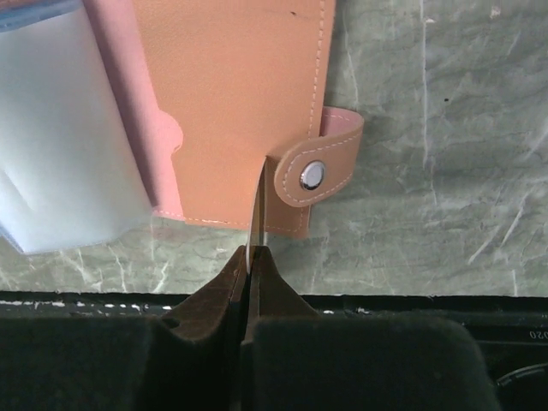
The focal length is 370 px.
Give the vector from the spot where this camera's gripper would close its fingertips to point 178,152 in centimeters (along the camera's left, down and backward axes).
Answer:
(3.0, -3.9, 0.0)

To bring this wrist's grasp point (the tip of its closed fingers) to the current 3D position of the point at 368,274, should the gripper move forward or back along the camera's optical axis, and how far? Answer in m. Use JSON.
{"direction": "forward", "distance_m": 0.037}

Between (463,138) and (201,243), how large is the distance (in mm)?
127

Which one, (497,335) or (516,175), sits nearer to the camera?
(516,175)

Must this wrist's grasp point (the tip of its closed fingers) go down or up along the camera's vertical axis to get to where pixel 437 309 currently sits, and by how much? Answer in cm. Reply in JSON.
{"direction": "down", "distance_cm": 3.6}

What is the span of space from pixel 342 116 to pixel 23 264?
0.216m

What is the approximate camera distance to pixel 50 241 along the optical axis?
6.03 inches

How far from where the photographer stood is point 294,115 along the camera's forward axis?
134 millimetres

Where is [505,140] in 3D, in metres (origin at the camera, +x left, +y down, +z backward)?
(-0.082, -0.023, -0.132)

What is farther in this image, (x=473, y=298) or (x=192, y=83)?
(x=473, y=298)

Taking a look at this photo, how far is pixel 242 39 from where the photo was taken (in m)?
0.120

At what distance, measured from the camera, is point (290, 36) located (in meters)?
0.118

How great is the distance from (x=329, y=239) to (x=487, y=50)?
0.316ft

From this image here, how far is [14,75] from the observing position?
0.364 feet

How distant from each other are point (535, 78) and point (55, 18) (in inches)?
5.89

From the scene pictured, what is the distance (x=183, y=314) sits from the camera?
77mm

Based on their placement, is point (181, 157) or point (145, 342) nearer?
point (145, 342)

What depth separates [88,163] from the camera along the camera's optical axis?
0.137 m

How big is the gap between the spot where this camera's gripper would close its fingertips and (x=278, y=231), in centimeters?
2.4

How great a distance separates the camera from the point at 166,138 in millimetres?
146

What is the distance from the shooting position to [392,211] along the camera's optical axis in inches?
6.28

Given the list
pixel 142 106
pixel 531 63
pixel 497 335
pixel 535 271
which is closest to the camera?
pixel 531 63

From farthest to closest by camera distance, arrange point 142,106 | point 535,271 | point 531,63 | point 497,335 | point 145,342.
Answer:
point 497,335 > point 535,271 > point 142,106 > point 531,63 > point 145,342

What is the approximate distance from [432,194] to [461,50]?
0.056 metres

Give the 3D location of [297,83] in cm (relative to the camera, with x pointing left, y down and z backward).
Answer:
(-0.8, -4.2, -12.7)

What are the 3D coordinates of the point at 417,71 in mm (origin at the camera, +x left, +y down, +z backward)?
(-47, -44, -122)

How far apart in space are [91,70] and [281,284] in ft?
0.312
